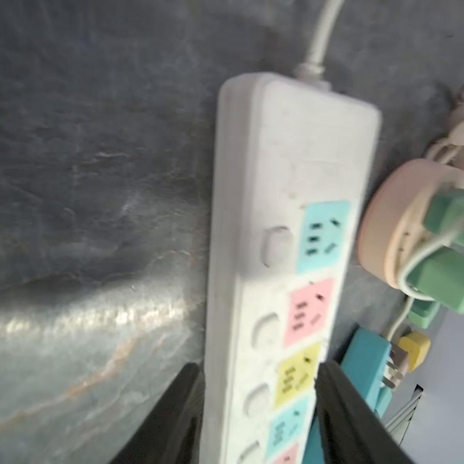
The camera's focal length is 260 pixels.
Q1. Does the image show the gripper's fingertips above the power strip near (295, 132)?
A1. No.

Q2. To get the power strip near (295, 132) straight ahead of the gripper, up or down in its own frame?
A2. Up.

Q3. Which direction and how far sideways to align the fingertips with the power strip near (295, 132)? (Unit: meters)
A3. Right 0.015 meters.

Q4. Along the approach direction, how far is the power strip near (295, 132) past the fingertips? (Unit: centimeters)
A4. About 4.1 centimeters.

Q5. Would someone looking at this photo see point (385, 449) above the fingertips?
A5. No.

